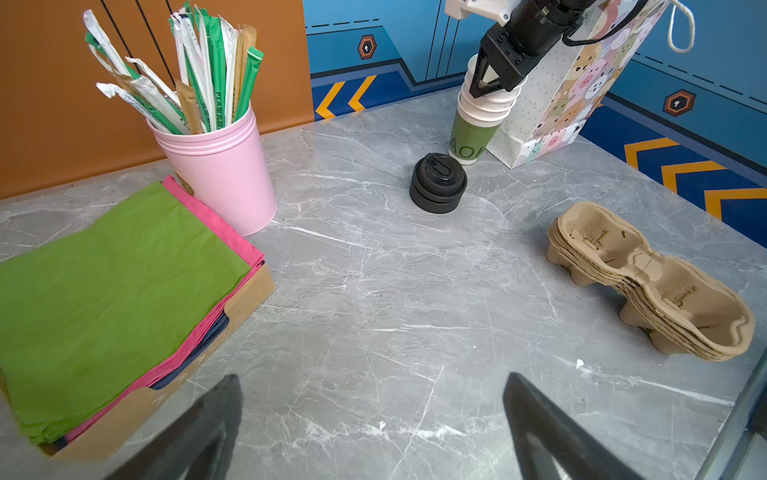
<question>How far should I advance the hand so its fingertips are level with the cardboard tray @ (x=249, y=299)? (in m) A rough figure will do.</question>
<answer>Something like 0.18 metres.</answer>
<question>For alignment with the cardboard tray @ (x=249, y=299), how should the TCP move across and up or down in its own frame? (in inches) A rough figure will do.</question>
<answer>You'd move 5 inches to the left and 4 inches down.</answer>
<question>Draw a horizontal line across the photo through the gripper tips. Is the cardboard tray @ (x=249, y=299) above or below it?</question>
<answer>The cardboard tray @ (x=249, y=299) appears above the gripper tips in the photo.</answer>
